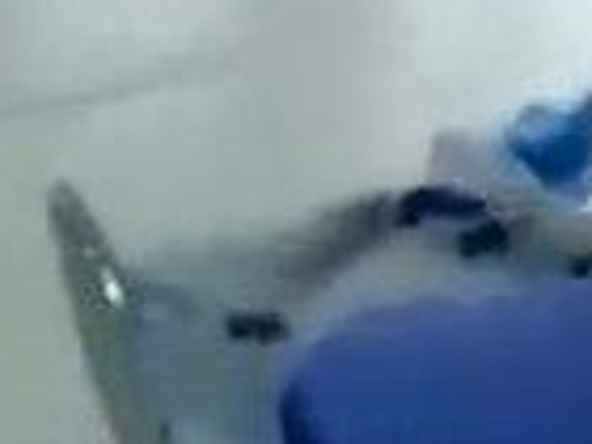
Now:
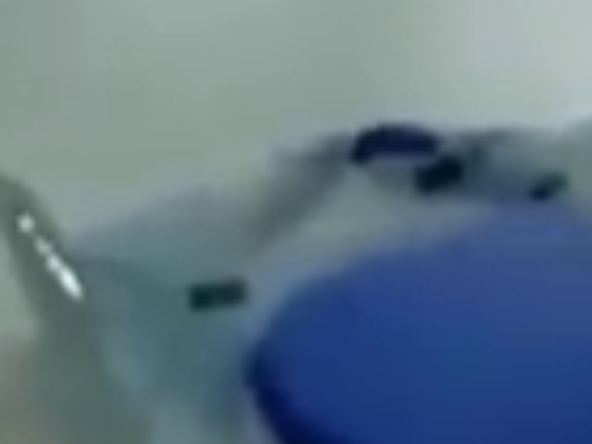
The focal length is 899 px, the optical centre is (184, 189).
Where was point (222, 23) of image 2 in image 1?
[177, 148]
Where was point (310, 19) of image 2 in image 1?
[226, 138]
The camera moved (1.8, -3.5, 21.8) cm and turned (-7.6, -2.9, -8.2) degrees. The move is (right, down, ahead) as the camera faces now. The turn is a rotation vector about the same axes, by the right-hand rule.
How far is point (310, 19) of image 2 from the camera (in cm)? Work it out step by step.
Same point in image 1: (226, 138)
Lens distortion: small
Without the rotation = (226, 138) rotated by (7.6, 2.9, 8.2) degrees = (288, 27)
Parallax in x = 288 - 310 = -22 px
Pixels from centre = 288 - 184 = 104 px
Depth = (focal length * move right - pixels from centre * move ahead) / parallax = (899 * 1.8 - 104 * 21.8) / (-22) = (1618.2 - 2267.2) / (-22) = -649 / (-22) = 29.5 cm
